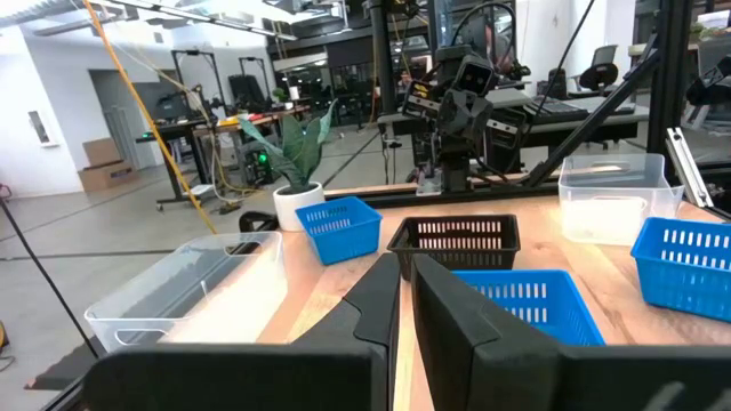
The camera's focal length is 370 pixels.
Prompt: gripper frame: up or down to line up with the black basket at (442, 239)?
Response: down

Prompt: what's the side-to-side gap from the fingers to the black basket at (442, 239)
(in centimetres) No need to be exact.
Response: right: 9 cm

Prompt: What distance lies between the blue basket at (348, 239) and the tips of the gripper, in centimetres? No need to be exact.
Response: 44 cm

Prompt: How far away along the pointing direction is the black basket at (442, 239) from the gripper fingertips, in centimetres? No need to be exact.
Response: 39 cm

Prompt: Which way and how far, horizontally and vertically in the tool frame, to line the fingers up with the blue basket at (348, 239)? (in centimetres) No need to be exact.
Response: left: 4 cm and down: 17 cm

